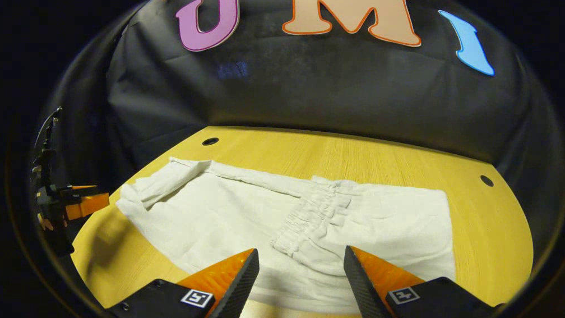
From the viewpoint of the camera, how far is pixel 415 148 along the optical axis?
1.466ft

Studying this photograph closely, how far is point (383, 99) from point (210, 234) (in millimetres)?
532

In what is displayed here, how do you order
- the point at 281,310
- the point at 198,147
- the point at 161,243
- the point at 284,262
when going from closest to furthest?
the point at 281,310
the point at 284,262
the point at 161,243
the point at 198,147

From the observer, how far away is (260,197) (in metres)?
0.314

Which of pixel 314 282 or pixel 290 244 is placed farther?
pixel 290 244

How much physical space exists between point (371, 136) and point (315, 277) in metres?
0.492

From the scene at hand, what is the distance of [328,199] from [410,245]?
0.142 metres

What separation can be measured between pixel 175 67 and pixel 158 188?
0.494 m

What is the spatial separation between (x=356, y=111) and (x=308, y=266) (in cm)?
45.7

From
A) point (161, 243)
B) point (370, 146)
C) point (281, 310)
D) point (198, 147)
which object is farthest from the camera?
point (198, 147)

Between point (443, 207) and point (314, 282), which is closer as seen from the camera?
point (314, 282)

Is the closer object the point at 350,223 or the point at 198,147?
the point at 350,223

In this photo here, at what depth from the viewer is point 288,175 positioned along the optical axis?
388mm

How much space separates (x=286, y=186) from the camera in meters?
0.328

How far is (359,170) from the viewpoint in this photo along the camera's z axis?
0.379m

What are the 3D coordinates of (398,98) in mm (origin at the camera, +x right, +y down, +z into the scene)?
(311, -200, 396)

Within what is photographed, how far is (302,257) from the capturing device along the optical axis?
0.575 feet

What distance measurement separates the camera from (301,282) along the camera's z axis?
15.7 centimetres

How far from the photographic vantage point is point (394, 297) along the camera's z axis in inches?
1.86

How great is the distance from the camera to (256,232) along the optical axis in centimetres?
24.0

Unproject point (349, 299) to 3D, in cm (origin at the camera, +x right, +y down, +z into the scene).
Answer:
(6.7, 16.6, 12.3)

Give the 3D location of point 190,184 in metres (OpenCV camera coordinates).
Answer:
(-0.213, 0.059, 0.370)

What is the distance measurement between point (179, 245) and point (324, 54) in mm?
572
